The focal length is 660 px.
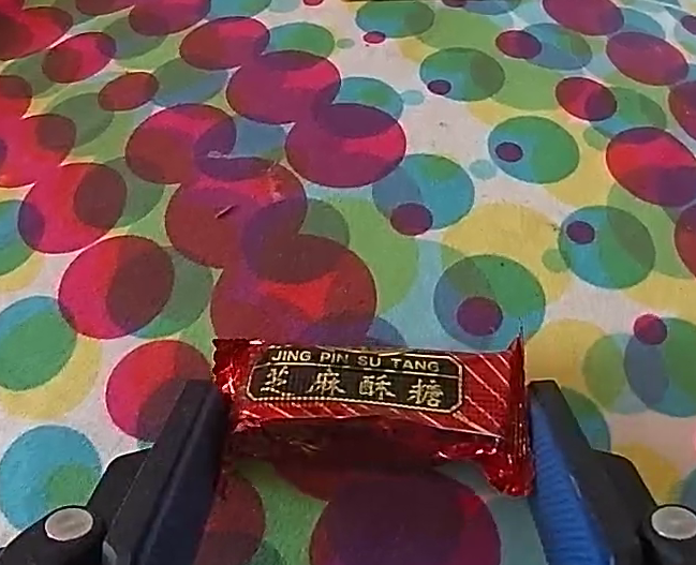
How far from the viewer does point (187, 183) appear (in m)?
0.16

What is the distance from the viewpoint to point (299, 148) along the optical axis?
0.547ft

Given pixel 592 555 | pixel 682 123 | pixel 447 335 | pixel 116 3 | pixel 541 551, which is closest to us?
pixel 592 555

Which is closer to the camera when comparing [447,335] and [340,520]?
[340,520]

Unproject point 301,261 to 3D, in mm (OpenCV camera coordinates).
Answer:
(-10, -5, 148)

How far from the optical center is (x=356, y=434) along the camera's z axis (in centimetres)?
11.0

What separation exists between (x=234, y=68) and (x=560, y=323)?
0.383ft

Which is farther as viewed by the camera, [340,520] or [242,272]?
[242,272]

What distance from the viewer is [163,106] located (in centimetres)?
17.6

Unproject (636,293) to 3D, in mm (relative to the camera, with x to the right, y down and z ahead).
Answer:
(66, 3, 141)

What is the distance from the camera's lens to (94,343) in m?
0.14

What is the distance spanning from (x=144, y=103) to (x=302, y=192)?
0.193 ft

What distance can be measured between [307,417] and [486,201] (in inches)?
2.97

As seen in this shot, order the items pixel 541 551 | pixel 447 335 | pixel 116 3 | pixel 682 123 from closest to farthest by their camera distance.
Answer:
pixel 541 551 < pixel 447 335 < pixel 682 123 < pixel 116 3

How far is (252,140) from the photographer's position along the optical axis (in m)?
0.17

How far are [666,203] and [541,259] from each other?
0.04 metres

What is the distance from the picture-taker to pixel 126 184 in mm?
161

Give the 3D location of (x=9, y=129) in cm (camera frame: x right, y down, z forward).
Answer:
(-10.2, -4.4, 17.5)

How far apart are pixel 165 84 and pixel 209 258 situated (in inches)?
2.58

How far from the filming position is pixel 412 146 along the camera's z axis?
6.52 inches

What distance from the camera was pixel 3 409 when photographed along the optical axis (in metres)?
0.13

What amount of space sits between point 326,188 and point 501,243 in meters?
0.04
